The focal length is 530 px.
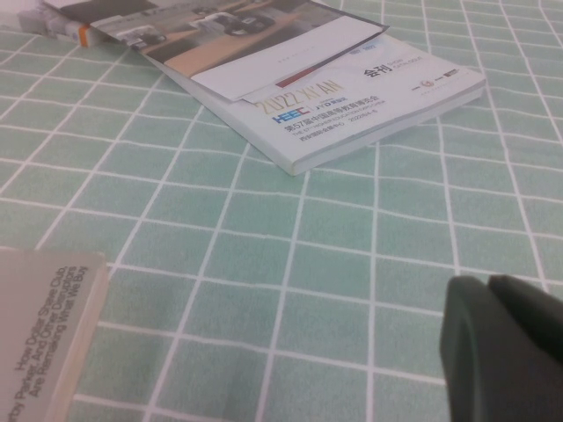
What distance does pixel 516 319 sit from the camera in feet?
0.306

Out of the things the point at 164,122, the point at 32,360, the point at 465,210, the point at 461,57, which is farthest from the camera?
the point at 461,57

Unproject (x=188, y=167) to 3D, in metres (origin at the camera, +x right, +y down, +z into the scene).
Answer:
(-0.060, -0.035, 0.373)

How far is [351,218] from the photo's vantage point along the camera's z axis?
1.106ft

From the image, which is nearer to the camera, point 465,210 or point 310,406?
point 310,406

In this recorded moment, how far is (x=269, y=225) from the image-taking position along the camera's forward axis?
32.9 cm

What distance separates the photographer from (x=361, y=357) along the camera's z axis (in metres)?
0.259

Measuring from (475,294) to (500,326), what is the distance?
13 mm

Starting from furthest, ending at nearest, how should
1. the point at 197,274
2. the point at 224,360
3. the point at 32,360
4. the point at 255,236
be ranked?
the point at 255,236 > the point at 197,274 > the point at 224,360 > the point at 32,360

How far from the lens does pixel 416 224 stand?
0.335m

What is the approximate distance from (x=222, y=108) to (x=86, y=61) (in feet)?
0.539

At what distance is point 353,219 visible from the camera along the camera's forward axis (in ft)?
1.103

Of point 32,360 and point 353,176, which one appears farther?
point 353,176

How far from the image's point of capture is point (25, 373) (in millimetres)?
220

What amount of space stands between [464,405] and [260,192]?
25.9cm

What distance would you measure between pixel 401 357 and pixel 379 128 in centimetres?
19.7

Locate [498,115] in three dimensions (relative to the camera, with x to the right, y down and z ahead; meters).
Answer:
(0.185, -0.084, 0.445)

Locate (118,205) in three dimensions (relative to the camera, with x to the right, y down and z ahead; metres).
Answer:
(-0.100, -0.008, 0.340)

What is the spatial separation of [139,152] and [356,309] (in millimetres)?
200

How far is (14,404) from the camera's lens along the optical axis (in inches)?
8.24

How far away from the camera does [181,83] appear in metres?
0.451

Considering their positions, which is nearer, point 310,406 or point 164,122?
point 310,406

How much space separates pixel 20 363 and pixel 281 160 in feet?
0.690
